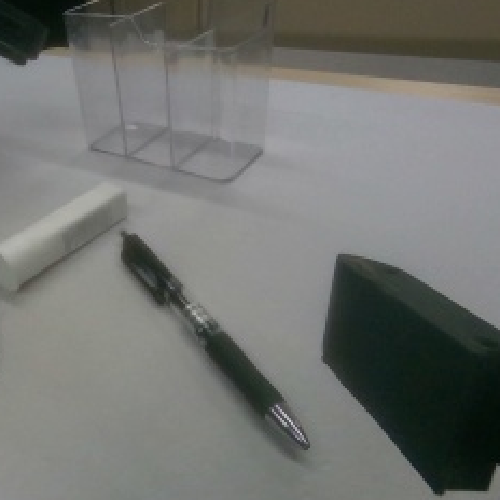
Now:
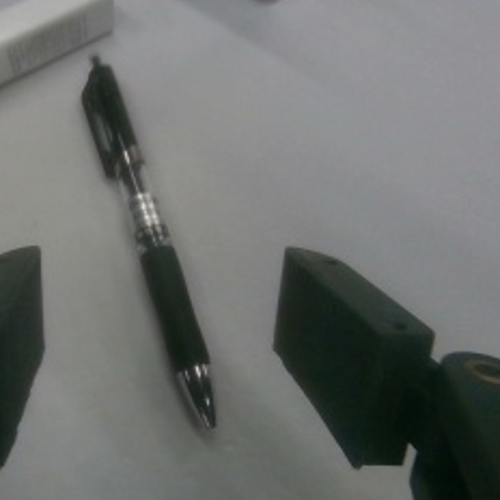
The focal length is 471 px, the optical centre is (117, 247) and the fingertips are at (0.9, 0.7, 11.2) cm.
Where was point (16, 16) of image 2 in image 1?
[64, 213]
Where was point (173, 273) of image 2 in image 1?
[234, 347]
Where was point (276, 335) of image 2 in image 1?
[326, 347]
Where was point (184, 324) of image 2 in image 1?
[254, 379]
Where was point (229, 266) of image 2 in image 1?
[271, 341]
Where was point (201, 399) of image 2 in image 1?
[290, 427]
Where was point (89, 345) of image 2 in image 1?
[184, 420]
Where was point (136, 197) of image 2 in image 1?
[186, 308]
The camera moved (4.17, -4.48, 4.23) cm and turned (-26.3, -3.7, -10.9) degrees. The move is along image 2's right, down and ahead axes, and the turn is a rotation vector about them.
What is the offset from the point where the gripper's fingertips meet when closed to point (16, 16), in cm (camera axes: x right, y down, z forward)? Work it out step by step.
In image 1: (64, 213)
Lens distortion: small
Corrected for the turn = (64, 213) rotated by (26.3, 3.7, 10.9) degrees = (121, -36)
Parallax in x = 121 - 16 = 105 px
Pixels from centre = 121 - 117 = 4 px
Depth = (focal length * move right - pixels from centre * move ahead) / parallax = (471 * 4.17 - 4 * 4.23) / 105 = (1964.07 - 16.92) / 105 = 1947.15 / 105 = 18.5 cm
Right of the camera = (x - centre x) * depth / focal length = (16 - 117) * 18.5 / 471 = -4.0 cm
Down from the camera = (y - centre y) * depth / focal length = (16 - 247) * 18.5 / 471 = -9.1 cm
Offset = (right, down, depth) - fingertips = (-4.0, -9.1, 18.5) - (0.9, 0.7, 11.2) = (-4.9, -9.8, 7.3) cm
Is that point where the fingertips would close? no
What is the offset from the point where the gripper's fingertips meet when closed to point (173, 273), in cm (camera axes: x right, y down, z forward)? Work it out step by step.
In image 1: (234, 347)
Lens distortion: small
Corrected for the turn = (234, 347) rotated by (26.3, 3.7, 10.9) degrees = (266, 152)
Parallax in y = 152 - 273 = -121 px
Pixels from centre = 152 - 247 = -95 px
Depth = (focal length * move down - pixels from centre * move ahead) / parallax = (471 * (-4.48) - (-95) * 4.23) / (-121) = (-2110.08 - (-401.85)) / (-121) = -1708.23 / (-121) = 14.1 cm
Right of the camera = (x - centre x) * depth / focal length = (173 - 117) * 14.1 / 471 = 1.7 cm
Down from the camera = (y - centre y) * depth / focal length = (273 - 247) * 14.1 / 471 = 0.8 cm
Offset = (right, down, depth) - fingertips = (1.7, 0.8, 14.1) - (0.9, 0.7, 11.2) = (0.8, 0.1, 2.9) cm
Is that point where the fingertips would close? no
